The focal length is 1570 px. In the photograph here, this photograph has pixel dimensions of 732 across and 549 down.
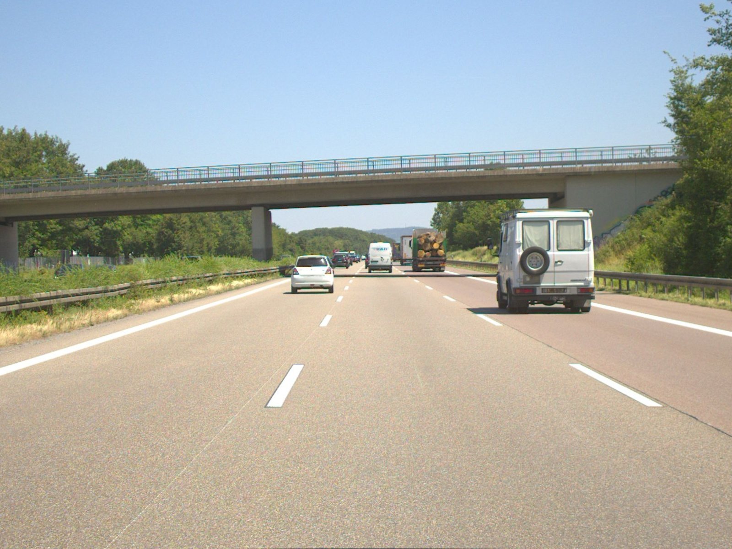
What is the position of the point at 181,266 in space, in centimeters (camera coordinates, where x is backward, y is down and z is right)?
(-5687, -31, -670)

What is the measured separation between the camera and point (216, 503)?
32.0 ft

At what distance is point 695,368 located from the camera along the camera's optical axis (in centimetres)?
2032

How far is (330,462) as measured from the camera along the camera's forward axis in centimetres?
1156

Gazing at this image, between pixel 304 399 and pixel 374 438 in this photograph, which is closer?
pixel 374 438

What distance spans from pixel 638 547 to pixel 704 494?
193 centimetres

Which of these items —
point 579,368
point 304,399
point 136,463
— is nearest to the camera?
point 136,463

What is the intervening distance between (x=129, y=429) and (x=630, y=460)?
456cm

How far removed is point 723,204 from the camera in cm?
6205

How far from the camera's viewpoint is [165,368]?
20.6m

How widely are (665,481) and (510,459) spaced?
4.55 ft

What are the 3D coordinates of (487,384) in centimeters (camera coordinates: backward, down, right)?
(-1832, 127, 142)

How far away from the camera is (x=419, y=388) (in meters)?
17.6

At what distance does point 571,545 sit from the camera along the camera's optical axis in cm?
825

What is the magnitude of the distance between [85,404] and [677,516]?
842 cm

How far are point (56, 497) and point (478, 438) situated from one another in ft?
14.1

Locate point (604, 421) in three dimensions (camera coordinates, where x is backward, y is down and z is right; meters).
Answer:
(-14.19, 1.32, 2.15)

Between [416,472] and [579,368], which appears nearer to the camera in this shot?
[416,472]

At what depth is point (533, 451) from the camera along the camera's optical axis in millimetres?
12088

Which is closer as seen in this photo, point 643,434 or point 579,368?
point 643,434

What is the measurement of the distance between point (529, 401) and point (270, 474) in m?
5.81

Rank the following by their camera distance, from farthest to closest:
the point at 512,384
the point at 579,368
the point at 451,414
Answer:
the point at 579,368 > the point at 512,384 > the point at 451,414

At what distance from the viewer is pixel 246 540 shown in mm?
8385
